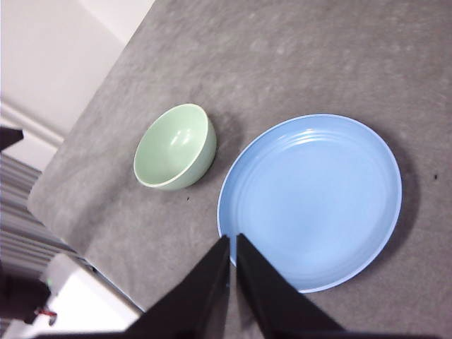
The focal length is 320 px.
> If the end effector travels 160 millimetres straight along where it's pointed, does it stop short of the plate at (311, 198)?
yes
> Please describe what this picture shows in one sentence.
The picture shows a light blue plate and a pale green bowl or cup on a grey-brown surface, with dark, blurred shapes at the lower edge of the view.
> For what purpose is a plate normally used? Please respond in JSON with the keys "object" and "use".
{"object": "plate", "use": "holding or serving food"}
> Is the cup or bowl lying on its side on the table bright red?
No, it is pale green.
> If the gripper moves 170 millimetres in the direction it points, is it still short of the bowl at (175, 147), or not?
yes
